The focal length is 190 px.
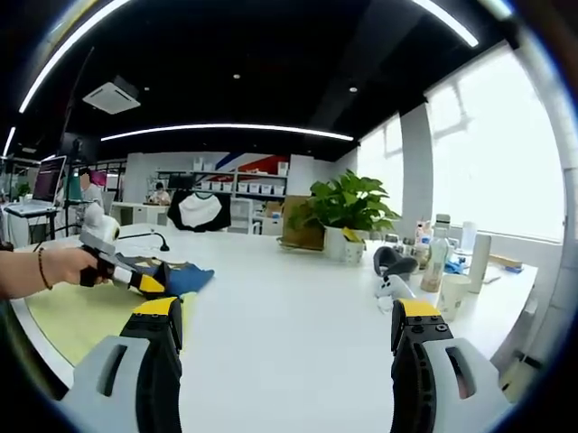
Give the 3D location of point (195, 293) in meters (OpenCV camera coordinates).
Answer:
(-0.184, 0.157, 0.330)

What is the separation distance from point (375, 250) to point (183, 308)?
37.12 inches

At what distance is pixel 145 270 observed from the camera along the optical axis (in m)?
0.372

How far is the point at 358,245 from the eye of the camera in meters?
0.641

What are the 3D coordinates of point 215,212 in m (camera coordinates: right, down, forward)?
(-0.489, -0.023, 1.239)

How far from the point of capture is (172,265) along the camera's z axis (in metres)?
0.453

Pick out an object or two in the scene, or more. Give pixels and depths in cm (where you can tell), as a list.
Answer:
- potted plant (348, 216): 68.9 cm
- bunched garment (176, 272): 40.0 cm
- template (78, 311)

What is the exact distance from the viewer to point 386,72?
1.666 metres

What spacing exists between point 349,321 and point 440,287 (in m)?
0.342

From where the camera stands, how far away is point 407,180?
7.592ft

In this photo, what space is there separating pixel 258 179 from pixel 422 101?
4425 millimetres

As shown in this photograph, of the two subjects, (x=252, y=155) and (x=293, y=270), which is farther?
(x=252, y=155)

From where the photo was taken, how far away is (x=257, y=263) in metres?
0.601

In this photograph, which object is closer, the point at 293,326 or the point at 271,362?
the point at 271,362

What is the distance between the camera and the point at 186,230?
106.8 centimetres

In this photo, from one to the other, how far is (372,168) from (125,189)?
7.252 metres

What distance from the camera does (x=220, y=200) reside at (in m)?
1.282

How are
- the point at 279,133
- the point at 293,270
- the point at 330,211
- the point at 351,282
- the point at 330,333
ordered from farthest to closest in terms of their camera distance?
the point at 279,133
the point at 330,211
the point at 293,270
the point at 351,282
the point at 330,333
